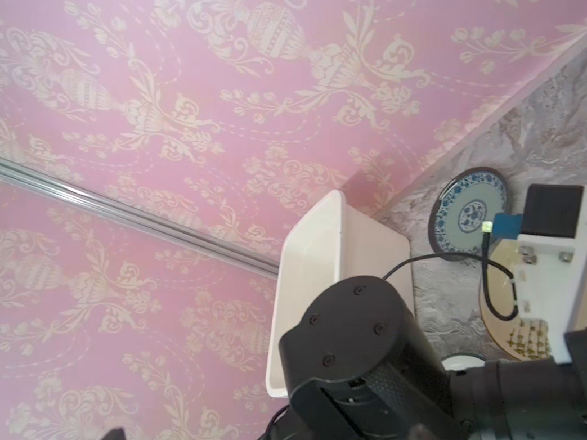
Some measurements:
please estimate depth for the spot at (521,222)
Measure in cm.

22.5

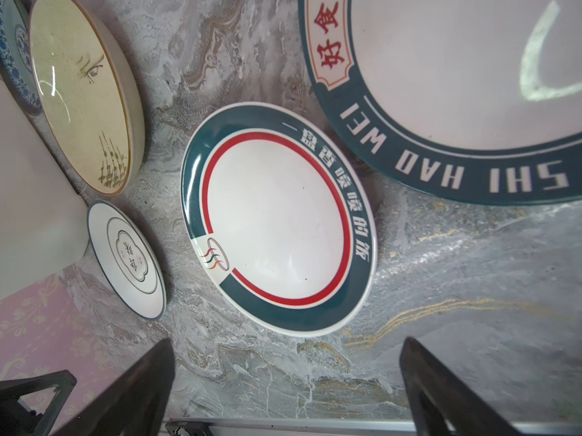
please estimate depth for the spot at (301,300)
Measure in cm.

21.3

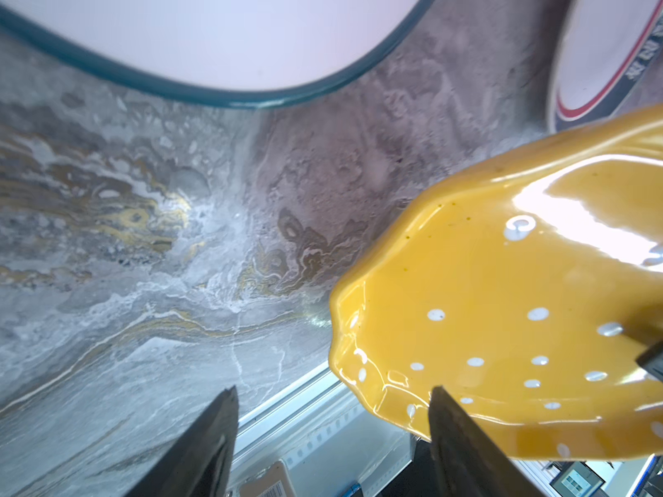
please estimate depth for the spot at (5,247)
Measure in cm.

8.5

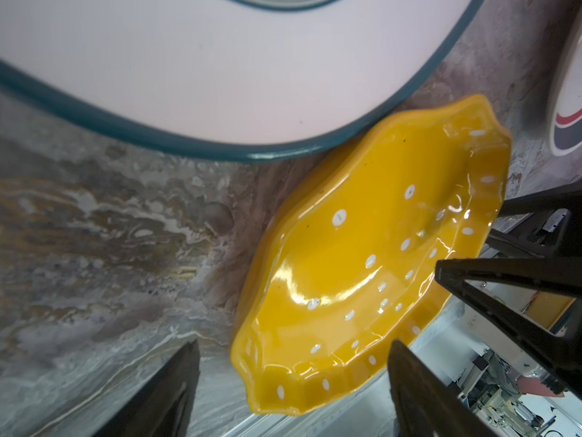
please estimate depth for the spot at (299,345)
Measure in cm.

15.1

